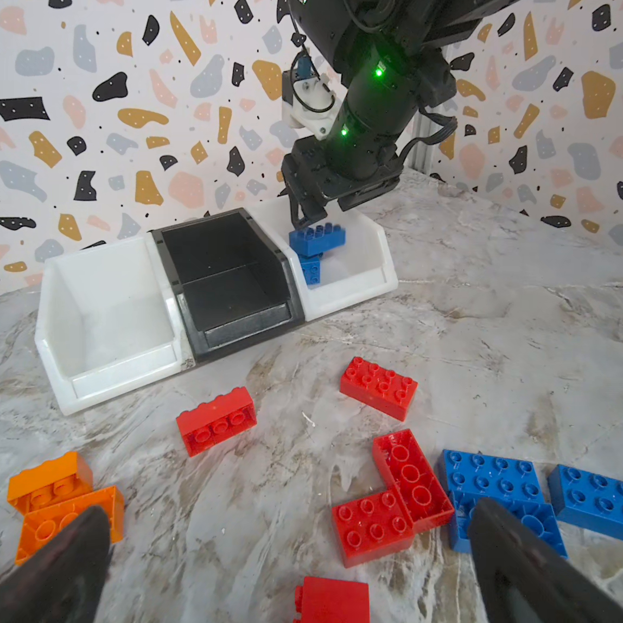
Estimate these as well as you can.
1. Scanning the photo from left to right, which object comes up first: the blue brick at (601, 503) or the blue lego at (311, 241)?
the blue lego
2. If the blue brick at (601, 503) were put where the blue lego at (311, 241) is and the blue lego at (311, 241) where the blue brick at (601, 503) is, would the blue lego at (311, 241) be moving away from the camera?
no
3. If I want to set a napkin beside the red lego at (221, 418) on the side facing the blue brick at (601, 503), which side of the red lego at (221, 418) is that in the image, right or left?
right
4. Which of the blue lego at (311, 241) or the red lego at (221, 418) would a wiper moving downward from the image's top border reach sooner?
the blue lego
5. Assuming identical actual sizes, which would cover more pixels: the blue brick at (601, 503) or the blue lego at (311, 241)?
the blue brick
